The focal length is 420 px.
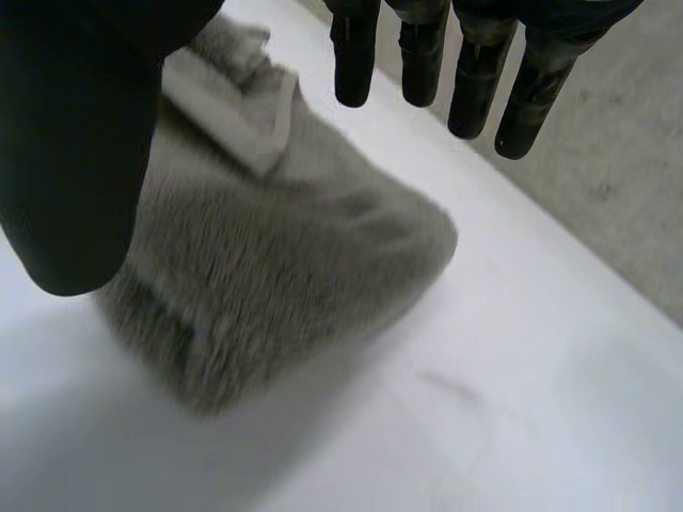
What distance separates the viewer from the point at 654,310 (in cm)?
55.7

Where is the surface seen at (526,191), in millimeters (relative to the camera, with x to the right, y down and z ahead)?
(291, -94, 646)

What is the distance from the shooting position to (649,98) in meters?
0.54

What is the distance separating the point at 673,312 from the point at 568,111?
0.31m

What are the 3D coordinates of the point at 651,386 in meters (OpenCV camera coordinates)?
(0.260, 0.111, 0.345)

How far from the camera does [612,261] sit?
0.60m

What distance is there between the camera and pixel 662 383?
0.36m

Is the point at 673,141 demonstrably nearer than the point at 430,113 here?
Yes

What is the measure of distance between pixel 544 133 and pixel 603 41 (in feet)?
0.44

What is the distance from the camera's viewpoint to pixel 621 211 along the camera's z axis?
0.58 m

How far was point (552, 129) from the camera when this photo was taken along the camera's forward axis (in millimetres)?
611

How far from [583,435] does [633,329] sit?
0.809ft

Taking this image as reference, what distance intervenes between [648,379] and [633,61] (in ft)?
1.38

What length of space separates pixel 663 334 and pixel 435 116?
0.45 metres

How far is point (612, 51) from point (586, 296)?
35.4cm

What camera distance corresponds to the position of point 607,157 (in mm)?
576

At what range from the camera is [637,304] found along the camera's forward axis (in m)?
0.53

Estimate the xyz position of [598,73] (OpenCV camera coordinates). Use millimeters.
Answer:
(354, -244, 566)

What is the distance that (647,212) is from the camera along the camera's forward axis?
56.2cm
